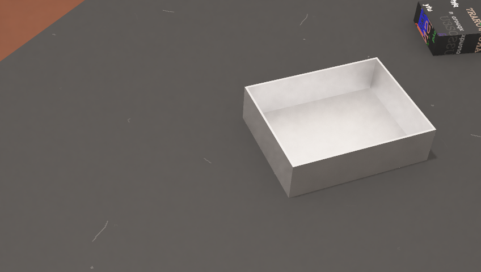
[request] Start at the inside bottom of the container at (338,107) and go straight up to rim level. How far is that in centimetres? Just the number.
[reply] 3
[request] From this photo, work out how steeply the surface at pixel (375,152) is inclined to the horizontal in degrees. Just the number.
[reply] 90
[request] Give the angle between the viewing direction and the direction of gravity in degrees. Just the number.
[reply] 46
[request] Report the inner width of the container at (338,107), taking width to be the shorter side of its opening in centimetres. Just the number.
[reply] 10
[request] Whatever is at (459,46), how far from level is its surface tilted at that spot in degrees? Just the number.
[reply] 90
